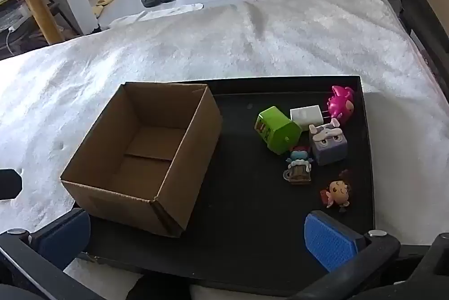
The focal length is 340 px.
In a largest-first ranking, would it be wrong to place the cardboard box located at (137, 171) ahead of the grey cube toy? -> no
To slide the grey cube toy to the nearest side edge of the photo, which way should it move, left or right? -> right
Placing ten identical items end to end, which would make the longer row: ten of the cardboard box located at (137, 171) or the grey cube toy? -> the cardboard box
